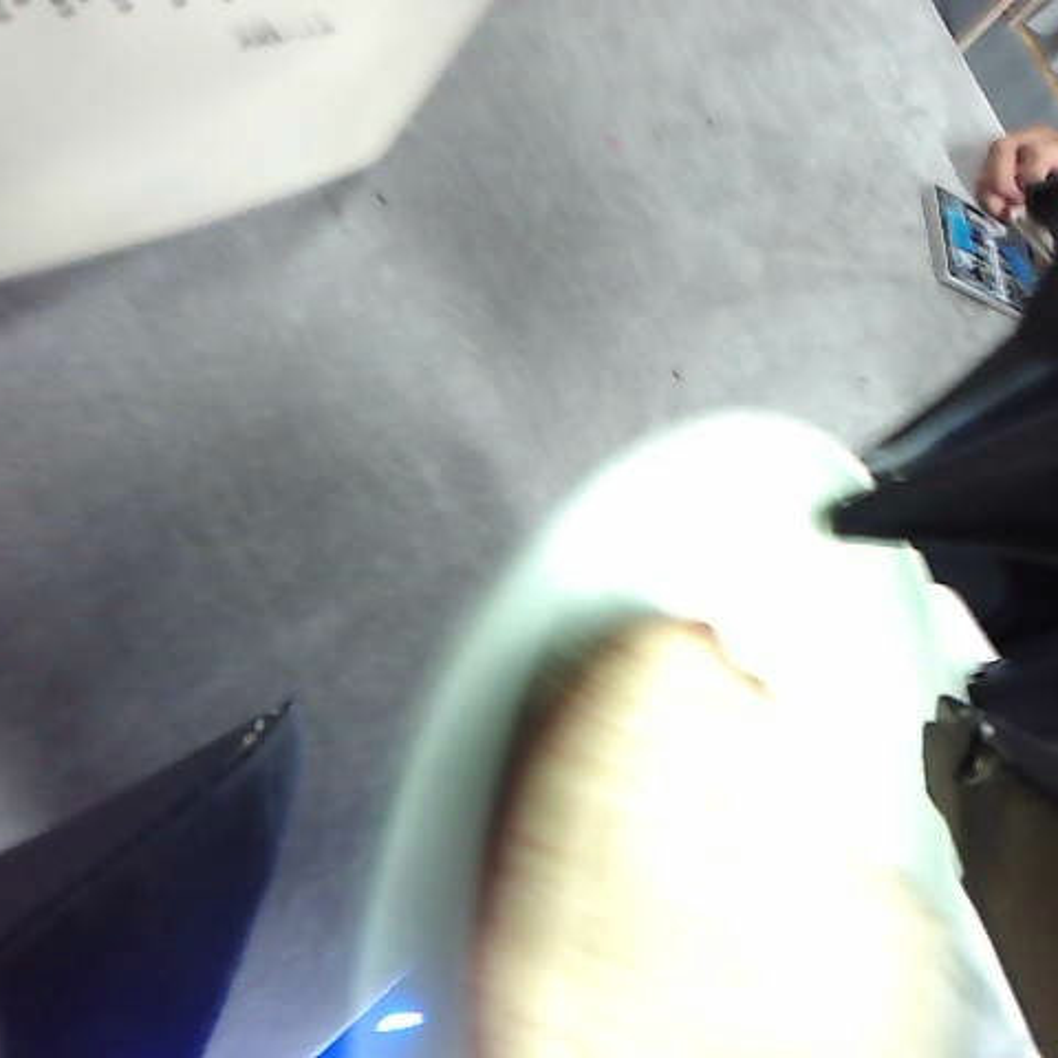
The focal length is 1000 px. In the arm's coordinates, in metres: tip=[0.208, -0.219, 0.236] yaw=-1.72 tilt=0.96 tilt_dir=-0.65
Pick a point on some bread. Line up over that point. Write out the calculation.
Bread: at (688, 880)
Spot straight below the gripper: (187, 891)
Offset right in the picture ≈ 0.028 m
Offset up in the picture ≈ -0.015 m
Picture right, in the arm's axes = (cos(yaw), sin(yaw)) = (cos(-1.72), sin(-1.72)) = (-0.149, -0.989)
Picture up, in the arm's axes = (-sin(yaw), cos(yaw)) = (0.989, -0.149)
Move = offset right × picture right + offset up × picture up = 0.028 × (-0.149, -0.989) + (-0.015) × (0.989, -0.149) = (-0.019, -0.025) m
Goal = tip + move = (0.208, -0.219) + (-0.019, -0.025) = (0.189, -0.244) m
Length of the move = √((-0.019)² + (-0.025)²) = 0.031 m
Lined up to begin with (within 0.02 m)? 0.031 ≥ 0.02, so no
